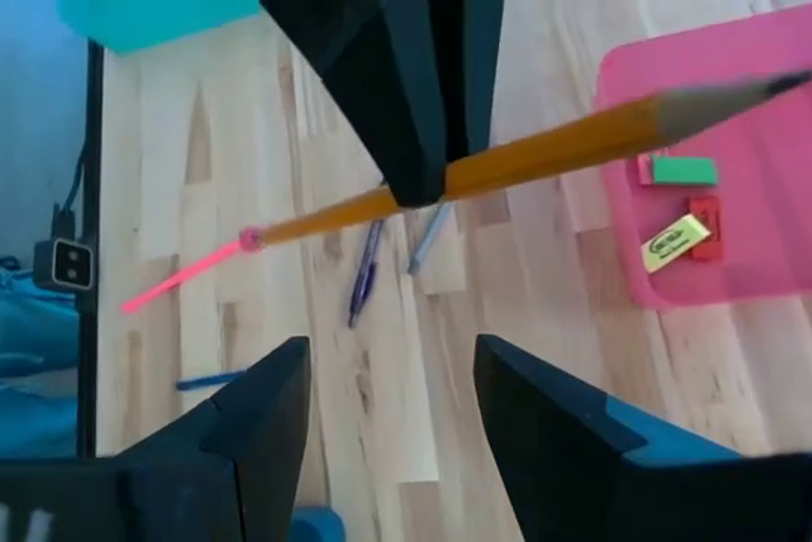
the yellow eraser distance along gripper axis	0.247 metres
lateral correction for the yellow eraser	right
